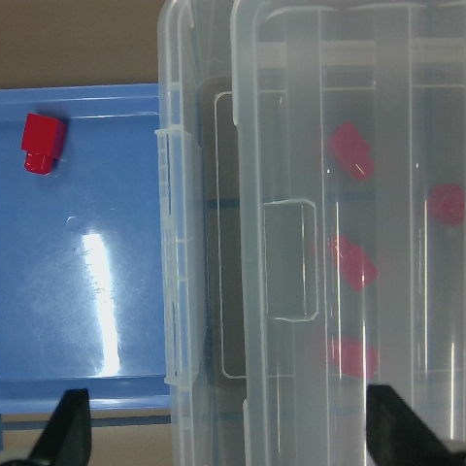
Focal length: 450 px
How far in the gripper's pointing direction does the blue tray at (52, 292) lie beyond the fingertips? Looks like 328 mm.
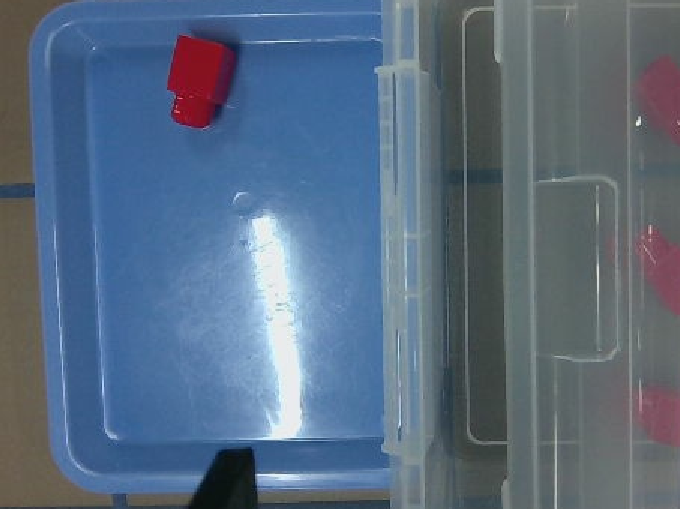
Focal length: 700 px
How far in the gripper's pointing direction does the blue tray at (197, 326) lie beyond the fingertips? Looks like 332 mm.
